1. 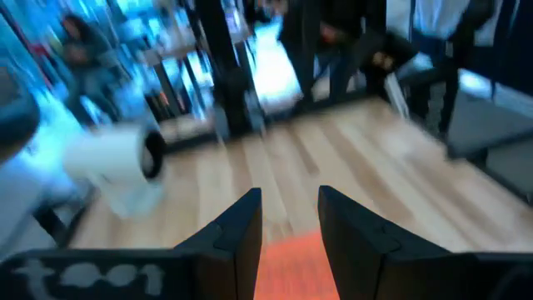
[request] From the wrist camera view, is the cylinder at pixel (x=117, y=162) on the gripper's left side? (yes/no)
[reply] Yes
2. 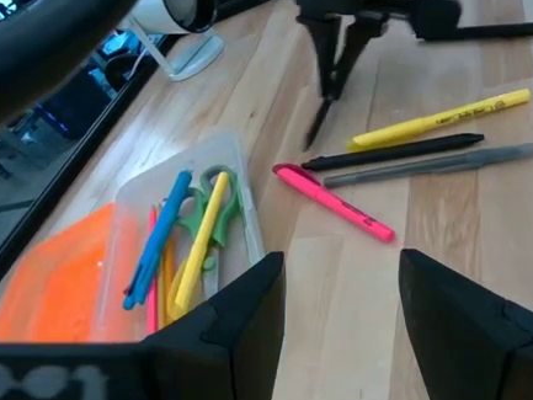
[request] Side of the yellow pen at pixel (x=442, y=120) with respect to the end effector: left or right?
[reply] Right
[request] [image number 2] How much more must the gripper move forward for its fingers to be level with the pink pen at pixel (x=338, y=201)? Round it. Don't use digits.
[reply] Eighteen centimetres
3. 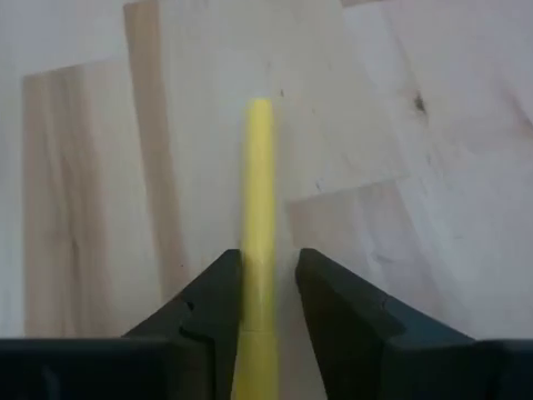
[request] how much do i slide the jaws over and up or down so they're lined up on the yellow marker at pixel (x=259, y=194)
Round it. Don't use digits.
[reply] Left zero centimetres; up two centimetres
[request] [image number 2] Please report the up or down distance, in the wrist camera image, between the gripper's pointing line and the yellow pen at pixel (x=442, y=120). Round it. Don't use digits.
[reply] Up one centimetre
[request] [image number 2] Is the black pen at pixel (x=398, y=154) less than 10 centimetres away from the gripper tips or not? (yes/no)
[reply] No
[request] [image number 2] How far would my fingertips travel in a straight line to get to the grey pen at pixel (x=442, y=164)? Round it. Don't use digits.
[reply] Nineteen centimetres
